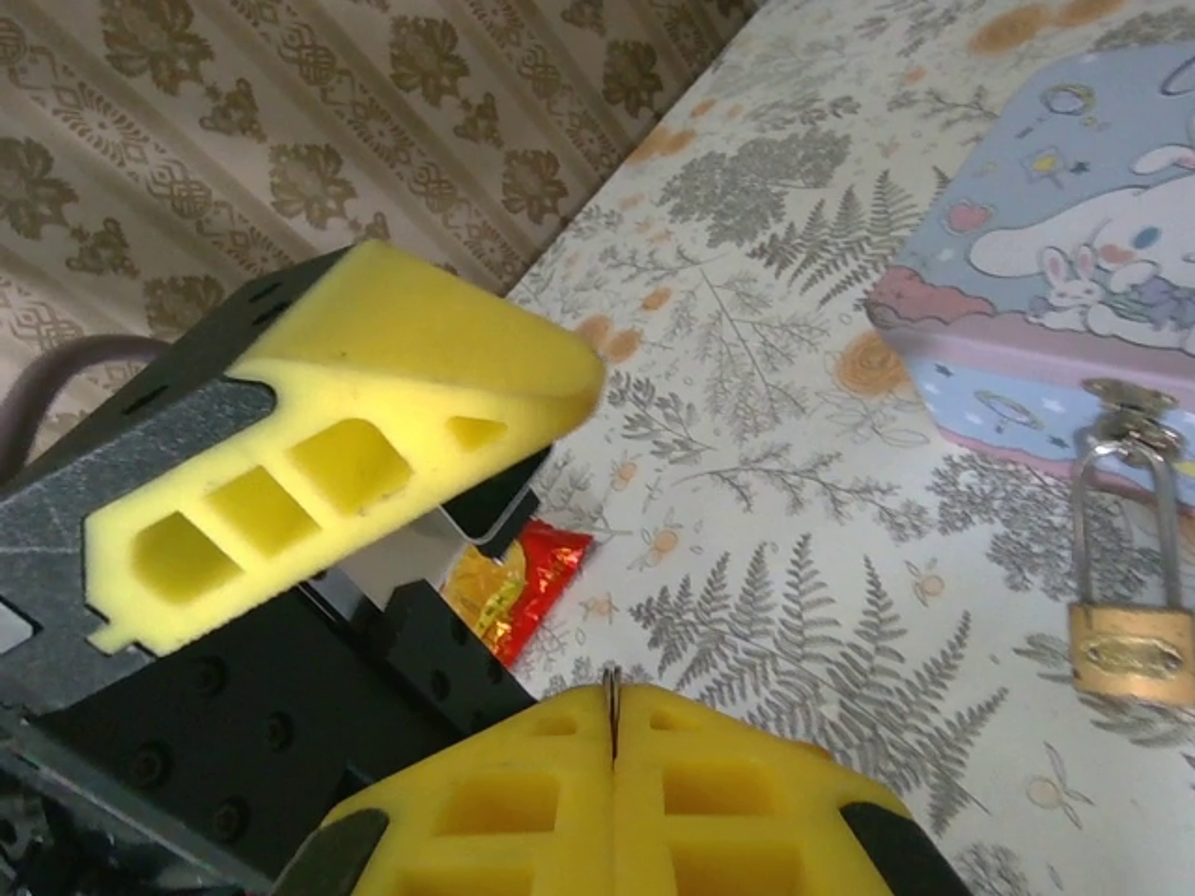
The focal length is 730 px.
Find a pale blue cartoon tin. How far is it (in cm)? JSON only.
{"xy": [1042, 279], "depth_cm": 21.6}
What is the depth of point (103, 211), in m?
0.522
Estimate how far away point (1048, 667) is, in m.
0.225
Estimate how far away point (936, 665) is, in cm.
24.5
